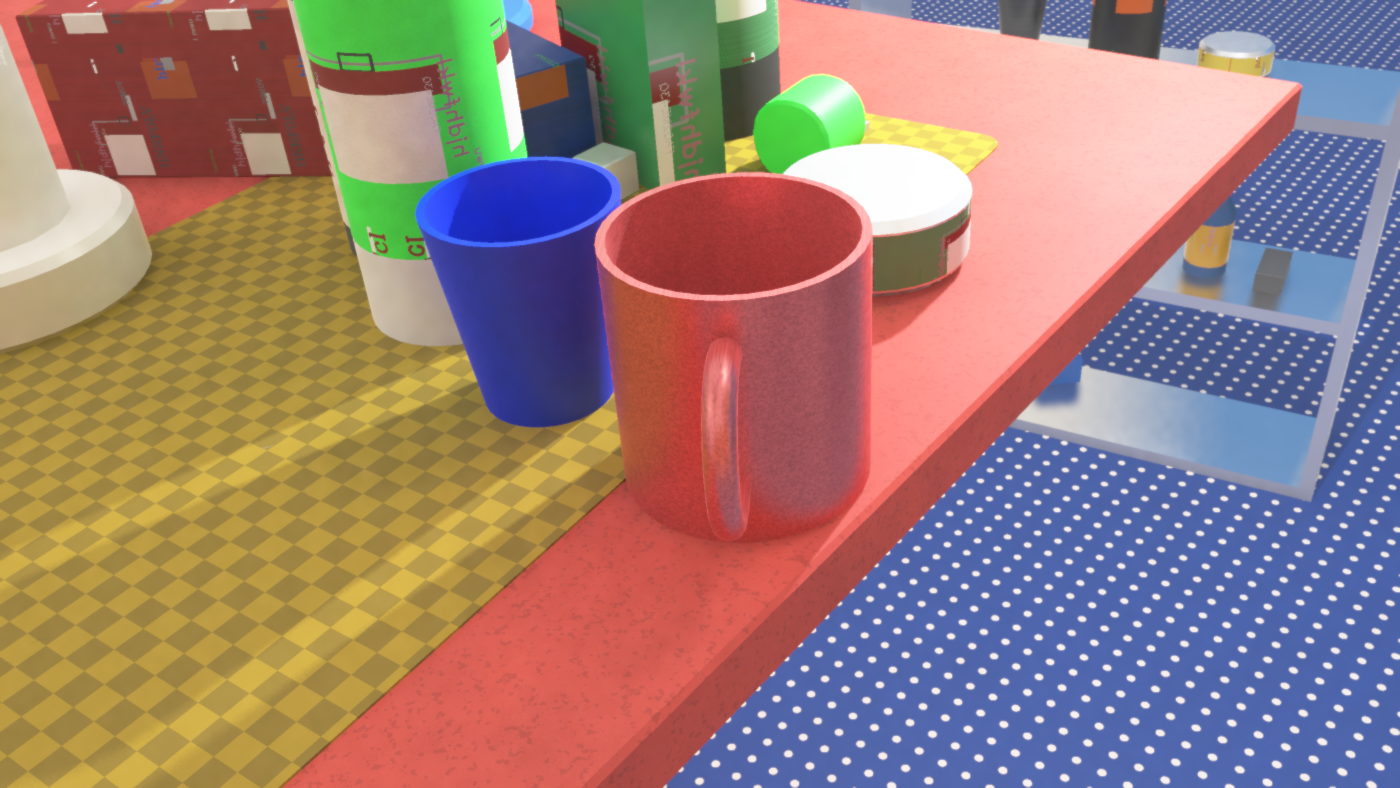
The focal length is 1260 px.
Is the camera closer to the mug at (752, 336) than to the box at (176, 87)?
Yep
Depth of the charger at (808, 122) from the viewer in mm?
598 mm.
Please report the distance between the lens and point (385, 491). (Unit: mm)
The depth is 440 mm.
How far from the camera would you say point (41, 232) is in mm?
It's about 552 mm away.
How much distance separates the camera from the cup at (528, 285) in mm?
Looks like 422 mm.
